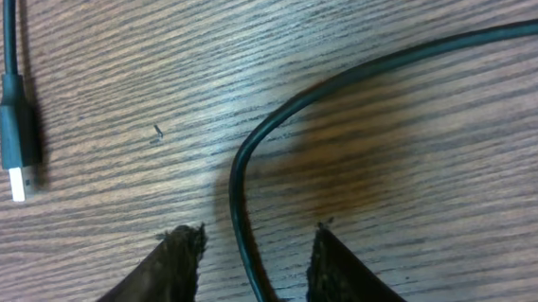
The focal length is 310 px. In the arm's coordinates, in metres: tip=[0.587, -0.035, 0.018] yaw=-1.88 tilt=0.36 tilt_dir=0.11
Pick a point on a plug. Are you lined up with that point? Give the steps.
Plug: at (15, 141)
Where the gripper would land: (266, 219)
Error right in the image ≈ -0.096 m
Error up in the image ≈ 0.027 m
Image right, in the arm's axes = (cos(yaw), sin(yaw)) = (cos(-1.88), sin(-1.88)) = (-0.304, -0.953)
Image up, in the arm's axes = (-sin(yaw), cos(yaw)) = (0.953, -0.304)
Move = error right · image right + error up · image up = -0.096 · (-0.304, -0.953) + 0.027 · (0.953, -0.304) = (0.055, 0.083) m
Goal = tip + move = (0.587, -0.035) + (0.055, 0.083) = (0.642, 0.048) m
Distance to move = √(0.055² + 0.083²) = 0.100 m
Lined up (within 0.02 m)? 0.100 ≥ 0.02, so no
